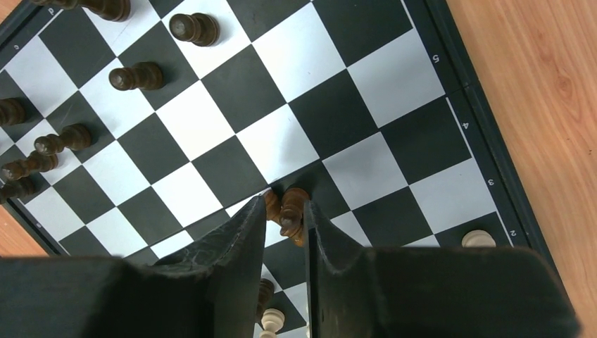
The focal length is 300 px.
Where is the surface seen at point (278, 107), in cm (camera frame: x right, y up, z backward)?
(-0.9, 3.2, -16.4)

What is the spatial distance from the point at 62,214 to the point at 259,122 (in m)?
0.17

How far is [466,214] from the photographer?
16.9cm

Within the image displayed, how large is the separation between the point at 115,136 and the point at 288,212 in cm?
12.0

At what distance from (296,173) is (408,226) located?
0.07 metres

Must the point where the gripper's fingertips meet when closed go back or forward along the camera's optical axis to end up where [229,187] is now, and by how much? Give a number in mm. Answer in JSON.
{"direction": "forward", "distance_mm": 38}

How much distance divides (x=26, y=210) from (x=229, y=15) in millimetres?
214

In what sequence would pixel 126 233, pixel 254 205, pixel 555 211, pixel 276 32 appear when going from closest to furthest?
pixel 254 205
pixel 276 32
pixel 555 211
pixel 126 233

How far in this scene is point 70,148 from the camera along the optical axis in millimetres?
183

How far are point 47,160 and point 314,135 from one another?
0.18 metres

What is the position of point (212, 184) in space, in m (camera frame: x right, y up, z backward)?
(-0.052, -0.011, -0.188)

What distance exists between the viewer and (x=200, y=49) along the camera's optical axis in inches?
6.29

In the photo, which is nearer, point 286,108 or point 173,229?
point 286,108

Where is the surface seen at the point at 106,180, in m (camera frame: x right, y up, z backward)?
(-0.127, -0.009, -0.202)

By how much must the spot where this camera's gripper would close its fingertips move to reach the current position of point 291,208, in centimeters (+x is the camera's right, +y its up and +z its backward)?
(0.4, -0.4, -1.4)

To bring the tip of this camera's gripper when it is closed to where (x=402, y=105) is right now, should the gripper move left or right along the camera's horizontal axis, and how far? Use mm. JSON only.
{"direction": "right", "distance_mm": 60}

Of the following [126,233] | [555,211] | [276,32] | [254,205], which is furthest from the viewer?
[126,233]

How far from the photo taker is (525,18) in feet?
0.49

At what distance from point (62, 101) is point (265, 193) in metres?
0.14

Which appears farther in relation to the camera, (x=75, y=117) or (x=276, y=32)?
(x=75, y=117)

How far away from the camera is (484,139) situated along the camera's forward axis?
153mm

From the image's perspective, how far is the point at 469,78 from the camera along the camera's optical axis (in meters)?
0.14

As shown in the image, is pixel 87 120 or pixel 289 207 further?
pixel 87 120

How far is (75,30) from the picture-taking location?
0.549 ft

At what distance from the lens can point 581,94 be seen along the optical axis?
0.16 m

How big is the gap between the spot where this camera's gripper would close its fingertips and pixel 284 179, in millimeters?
32

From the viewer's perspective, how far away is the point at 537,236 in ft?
0.54
